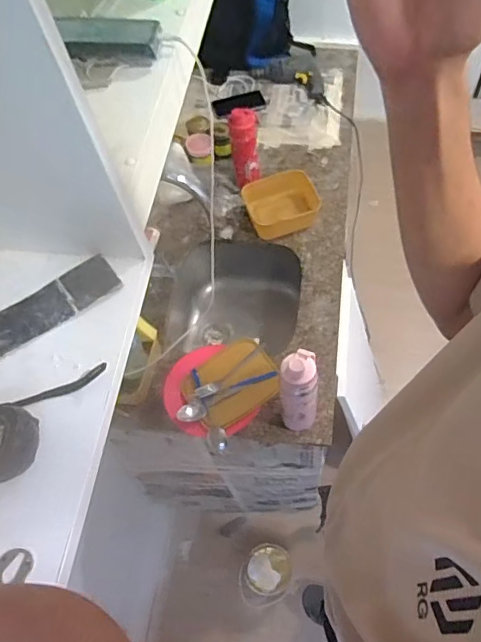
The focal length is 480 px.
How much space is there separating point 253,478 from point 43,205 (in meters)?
1.169

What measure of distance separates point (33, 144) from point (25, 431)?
260 millimetres

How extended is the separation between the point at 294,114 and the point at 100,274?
136.4 centimetres

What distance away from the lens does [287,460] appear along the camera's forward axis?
1.331m

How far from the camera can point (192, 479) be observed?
162.1 centimetres

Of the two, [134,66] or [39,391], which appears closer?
[39,391]

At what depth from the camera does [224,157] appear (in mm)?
1636

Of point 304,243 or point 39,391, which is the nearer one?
point 39,391

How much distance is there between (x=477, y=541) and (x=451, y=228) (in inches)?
10.56

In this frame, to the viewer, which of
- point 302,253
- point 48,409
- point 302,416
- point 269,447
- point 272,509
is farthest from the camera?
point 272,509

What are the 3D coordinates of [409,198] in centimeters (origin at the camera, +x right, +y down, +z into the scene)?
(14.2, -9.9, 40.3)

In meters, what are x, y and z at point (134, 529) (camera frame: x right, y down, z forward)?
(-0.424, 0.849, 1.899)

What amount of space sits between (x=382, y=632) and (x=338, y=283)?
1.102m

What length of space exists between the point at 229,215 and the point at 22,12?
116.2 centimetres

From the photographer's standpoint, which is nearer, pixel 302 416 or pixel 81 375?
pixel 81 375

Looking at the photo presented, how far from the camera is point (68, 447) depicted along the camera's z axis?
492 millimetres

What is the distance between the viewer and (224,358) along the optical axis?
1119 mm

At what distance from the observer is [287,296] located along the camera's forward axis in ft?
5.212

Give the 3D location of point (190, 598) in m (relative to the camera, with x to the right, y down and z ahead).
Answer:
(-0.190, 1.059, 1.729)

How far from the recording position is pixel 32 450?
1.534 ft

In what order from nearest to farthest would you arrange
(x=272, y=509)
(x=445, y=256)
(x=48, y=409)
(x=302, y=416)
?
(x=445, y=256), (x=48, y=409), (x=302, y=416), (x=272, y=509)

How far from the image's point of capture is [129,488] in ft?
6.635

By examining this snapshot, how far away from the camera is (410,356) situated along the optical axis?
7.197ft
